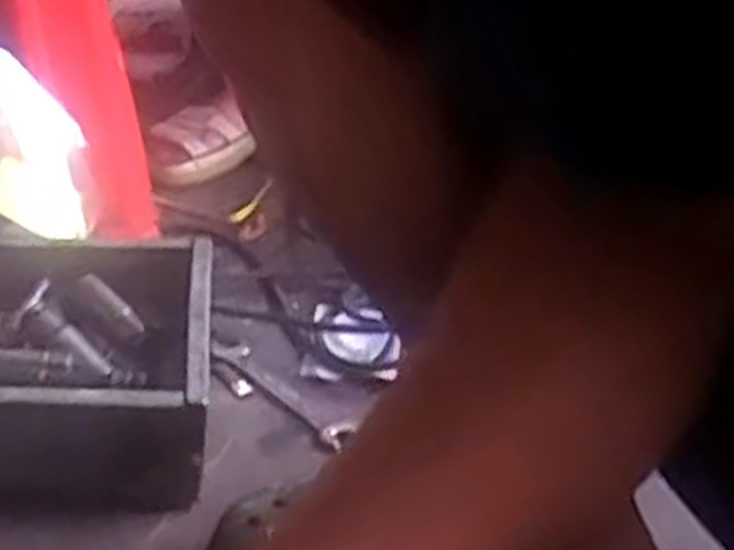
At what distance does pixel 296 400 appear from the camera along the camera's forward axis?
755 millimetres

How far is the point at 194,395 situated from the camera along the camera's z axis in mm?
635

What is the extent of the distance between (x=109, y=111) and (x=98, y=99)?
0.74 inches

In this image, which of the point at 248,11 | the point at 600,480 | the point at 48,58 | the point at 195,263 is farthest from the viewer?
the point at 48,58

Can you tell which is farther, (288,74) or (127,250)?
(127,250)

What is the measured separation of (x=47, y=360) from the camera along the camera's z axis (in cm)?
71.2

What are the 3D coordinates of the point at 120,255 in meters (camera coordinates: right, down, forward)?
(-0.180, -0.015, 0.768)

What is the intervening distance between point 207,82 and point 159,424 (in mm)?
653

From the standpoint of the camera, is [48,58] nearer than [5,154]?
No

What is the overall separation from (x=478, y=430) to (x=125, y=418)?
0.351m

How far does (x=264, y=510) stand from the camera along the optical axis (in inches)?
23.03

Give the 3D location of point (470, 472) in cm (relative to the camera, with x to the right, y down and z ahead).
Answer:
(2.9, 5.7, 31.8)

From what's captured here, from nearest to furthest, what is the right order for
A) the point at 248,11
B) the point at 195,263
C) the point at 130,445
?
the point at 248,11
the point at 130,445
the point at 195,263

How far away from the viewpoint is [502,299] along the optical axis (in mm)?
341

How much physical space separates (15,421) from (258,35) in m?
0.327

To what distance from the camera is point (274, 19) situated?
392 mm

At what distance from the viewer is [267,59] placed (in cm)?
40.3

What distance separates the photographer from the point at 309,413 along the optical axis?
2.456ft

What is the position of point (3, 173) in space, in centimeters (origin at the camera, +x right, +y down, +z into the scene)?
(-27.8, -7.8, 79.3)

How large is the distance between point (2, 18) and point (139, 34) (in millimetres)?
173

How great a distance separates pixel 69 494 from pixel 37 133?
0.967ft

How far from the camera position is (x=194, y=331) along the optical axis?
692 mm

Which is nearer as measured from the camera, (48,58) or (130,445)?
(130,445)
